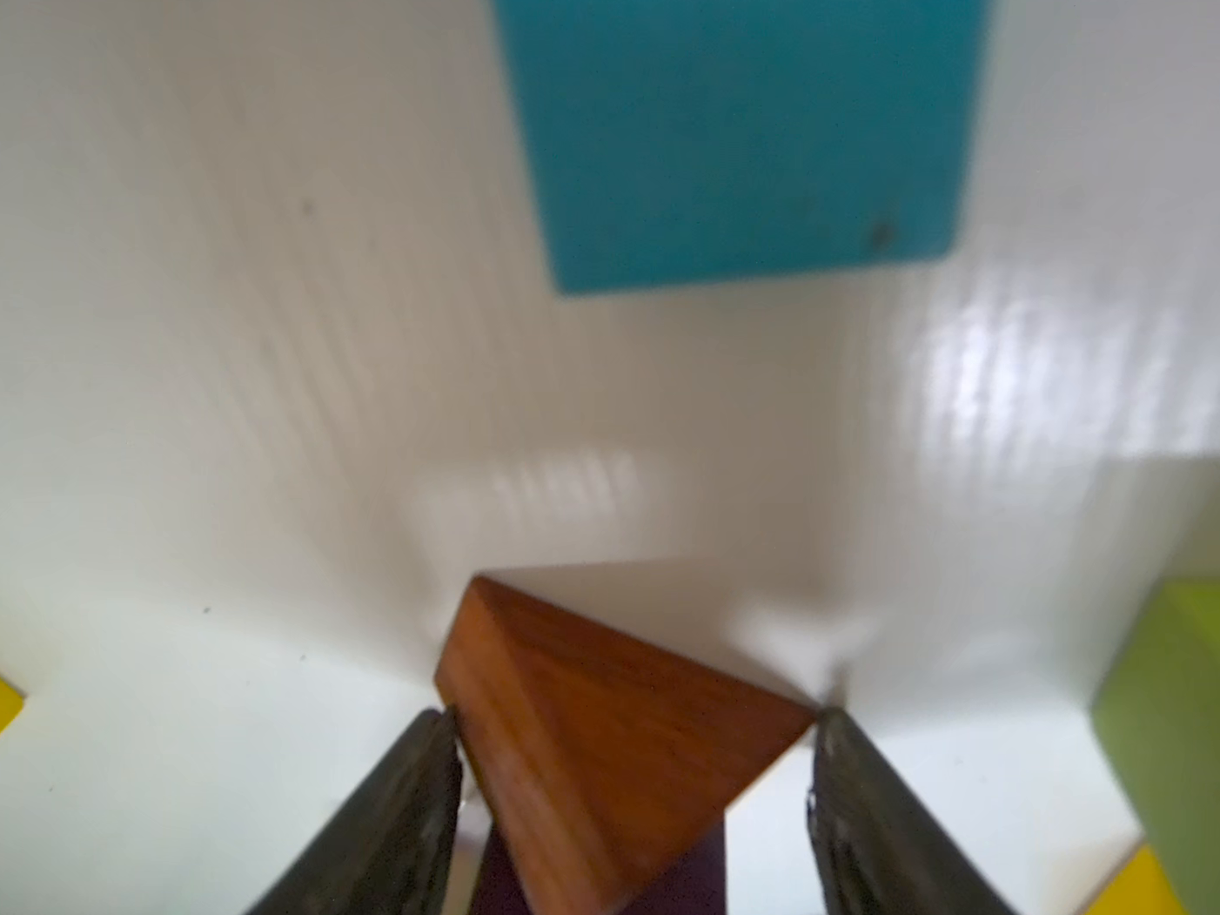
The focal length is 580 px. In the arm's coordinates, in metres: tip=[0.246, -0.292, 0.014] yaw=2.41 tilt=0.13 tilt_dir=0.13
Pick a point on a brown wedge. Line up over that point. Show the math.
Brown wedge: pixel (596, 758)
Where the gripper would land: (635, 741)
Error right in the image ≈ -0.003 m
Error up in the image ≈ 0.016 m (measured parallel to the ground, though from here the point appears below the landing spot)
Image right, in the arm's axes = (cos(yaw), sin(yaw)) = (cos(2.41), sin(2.41)) = (-0.744, 0.668)
Image up, in the arm's axes = (-sin(yaw), cos(yaw)) = (-0.668, -0.744)
Move = error right · image right + error up · image up = -0.003 · (-0.744, 0.668) + 0.016 · (-0.668, -0.744) = (-0.008, -0.014) m
Target = tip + move = (0.246, -0.292) + (-0.008, -0.014) = (0.238, -0.306) m
Distance to move = √((-0.008)² + (-0.014)²) = 0.016 m
Lined up already (within 0.02 m)? 0.016 < 0.02, so yes
